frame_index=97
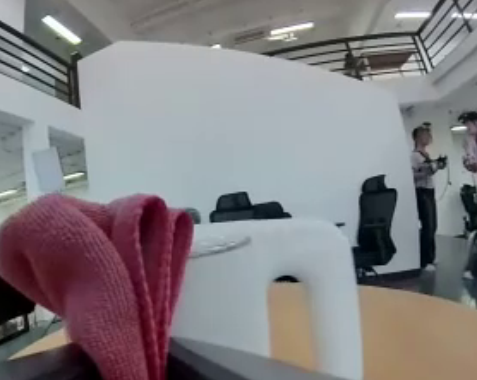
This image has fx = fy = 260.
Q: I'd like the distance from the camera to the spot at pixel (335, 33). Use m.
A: The scene depth at the spot at pixel (335, 33) is 7.70 m.
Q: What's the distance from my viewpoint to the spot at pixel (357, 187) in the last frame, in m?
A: From the lens, the spot at pixel (357, 187) in the last frame is about 3.01 m away.
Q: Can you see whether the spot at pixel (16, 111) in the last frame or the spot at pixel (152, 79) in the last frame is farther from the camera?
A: Of the spot at pixel (16, 111) in the last frame and the spot at pixel (152, 79) in the last frame, the more remote from the camera is the spot at pixel (152, 79) in the last frame.
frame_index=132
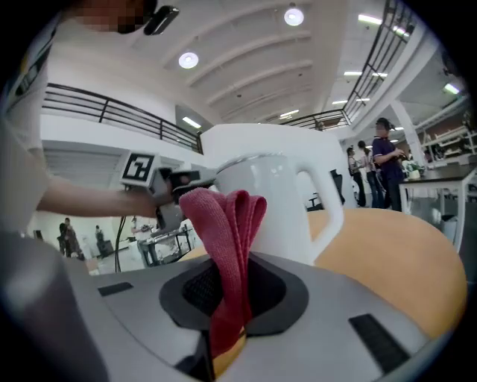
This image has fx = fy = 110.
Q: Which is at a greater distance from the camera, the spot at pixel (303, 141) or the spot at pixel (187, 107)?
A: Of the pair the spot at pixel (303, 141) and the spot at pixel (187, 107), the one farther out is the spot at pixel (187, 107).
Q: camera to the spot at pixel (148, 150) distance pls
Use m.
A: Along the camera's viewing axis, the spot at pixel (148, 150) is 2.02 m out.
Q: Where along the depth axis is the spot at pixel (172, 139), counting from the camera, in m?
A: The distance between the lens and the spot at pixel (172, 139) is 2.89 m.
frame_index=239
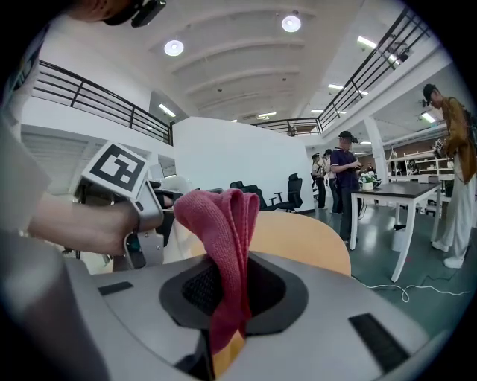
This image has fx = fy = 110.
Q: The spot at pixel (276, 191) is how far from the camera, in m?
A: The spot at pixel (276, 191) has a depth from the camera of 2.97 m.
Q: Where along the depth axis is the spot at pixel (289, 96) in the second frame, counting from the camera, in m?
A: The range from the camera to the spot at pixel (289, 96) in the second frame is 4.92 m.
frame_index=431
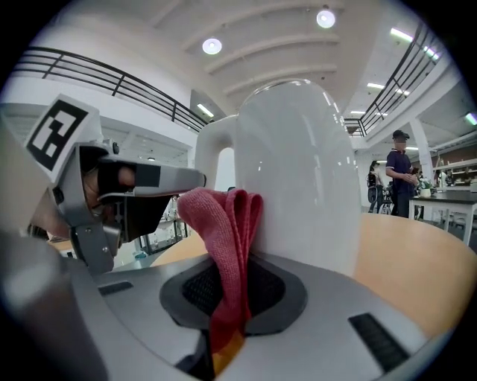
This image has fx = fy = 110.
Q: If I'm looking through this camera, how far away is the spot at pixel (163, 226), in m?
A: Looking through the camera, the spot at pixel (163, 226) is about 2.08 m away.
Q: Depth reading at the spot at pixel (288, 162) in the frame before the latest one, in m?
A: The spot at pixel (288, 162) in the frame before the latest one sits 2.92 m from the camera.
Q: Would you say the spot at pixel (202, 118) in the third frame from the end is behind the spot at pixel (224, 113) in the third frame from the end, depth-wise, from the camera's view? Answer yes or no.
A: no
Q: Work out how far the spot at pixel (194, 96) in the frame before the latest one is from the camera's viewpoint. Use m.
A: The camera sees the spot at pixel (194, 96) in the frame before the latest one at a depth of 4.67 m.
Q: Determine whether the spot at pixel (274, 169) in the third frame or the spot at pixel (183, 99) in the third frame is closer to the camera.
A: Out of the spot at pixel (274, 169) in the third frame and the spot at pixel (183, 99) in the third frame, closest to the camera is the spot at pixel (274, 169) in the third frame.
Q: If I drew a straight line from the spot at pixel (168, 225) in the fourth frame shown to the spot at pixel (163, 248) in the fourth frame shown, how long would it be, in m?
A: From the spot at pixel (168, 225) in the fourth frame shown to the spot at pixel (163, 248) in the fourth frame shown it is 0.48 m.
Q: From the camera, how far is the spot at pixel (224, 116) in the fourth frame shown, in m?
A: The spot at pixel (224, 116) in the fourth frame shown sits 5.00 m from the camera.
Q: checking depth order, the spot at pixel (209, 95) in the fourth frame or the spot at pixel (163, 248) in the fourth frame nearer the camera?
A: Measured from the camera, the closer of the spot at pixel (209, 95) in the fourth frame and the spot at pixel (163, 248) in the fourth frame is the spot at pixel (163, 248) in the fourth frame.
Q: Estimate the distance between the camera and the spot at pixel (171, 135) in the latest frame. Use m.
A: The distance between the lens and the spot at pixel (171, 135) in the latest frame is 2.24 m.
